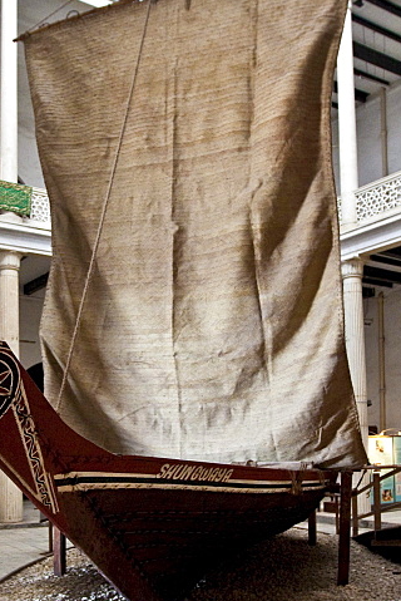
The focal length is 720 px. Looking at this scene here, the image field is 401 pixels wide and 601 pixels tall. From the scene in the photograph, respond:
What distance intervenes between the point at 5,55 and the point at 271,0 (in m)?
6.61

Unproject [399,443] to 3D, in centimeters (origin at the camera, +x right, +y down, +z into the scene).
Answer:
(358, 258, 1349)

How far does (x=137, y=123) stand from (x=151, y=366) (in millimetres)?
2267

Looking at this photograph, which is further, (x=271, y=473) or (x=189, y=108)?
(x=189, y=108)

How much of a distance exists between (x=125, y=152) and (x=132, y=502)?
366 centimetres

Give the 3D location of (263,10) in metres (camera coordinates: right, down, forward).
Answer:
(0.56, -2.62, 6.43)

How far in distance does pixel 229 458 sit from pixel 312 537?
265 cm

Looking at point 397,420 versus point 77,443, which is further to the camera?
point 397,420

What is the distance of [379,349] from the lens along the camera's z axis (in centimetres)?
1729

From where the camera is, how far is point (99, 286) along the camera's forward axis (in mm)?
6304

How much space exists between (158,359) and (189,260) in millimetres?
906

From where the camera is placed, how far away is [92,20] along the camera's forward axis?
6841mm

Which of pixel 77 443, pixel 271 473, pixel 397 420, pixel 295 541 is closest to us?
pixel 77 443

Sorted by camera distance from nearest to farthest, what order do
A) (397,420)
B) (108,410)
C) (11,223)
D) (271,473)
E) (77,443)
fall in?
(77,443), (271,473), (108,410), (11,223), (397,420)

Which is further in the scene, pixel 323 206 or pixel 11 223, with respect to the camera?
pixel 11 223

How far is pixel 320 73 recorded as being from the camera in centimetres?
621

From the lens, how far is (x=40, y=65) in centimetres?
712

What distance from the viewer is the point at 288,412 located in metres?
5.64

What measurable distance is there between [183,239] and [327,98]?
69.2 inches

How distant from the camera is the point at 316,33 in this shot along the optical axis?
6.22m

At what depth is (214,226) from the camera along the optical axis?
621 centimetres

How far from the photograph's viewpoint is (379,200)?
12.1 metres

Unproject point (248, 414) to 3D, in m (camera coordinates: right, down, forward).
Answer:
(0.37, 0.90, 5.81)
